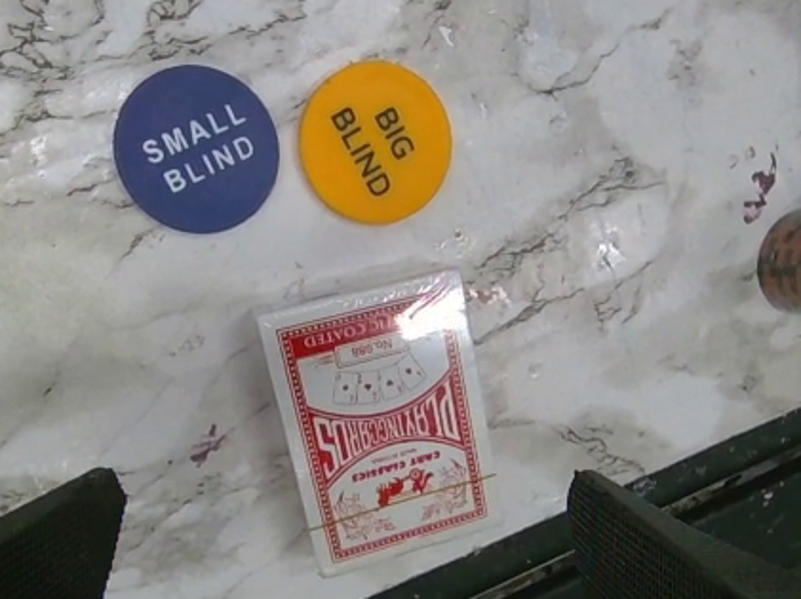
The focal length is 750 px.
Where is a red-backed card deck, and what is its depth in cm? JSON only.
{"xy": [373, 371], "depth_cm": 23.3}
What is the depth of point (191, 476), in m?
0.246
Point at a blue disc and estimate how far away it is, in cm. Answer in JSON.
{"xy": [195, 135], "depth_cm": 21.9}
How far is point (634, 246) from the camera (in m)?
0.266
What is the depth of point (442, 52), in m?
0.234
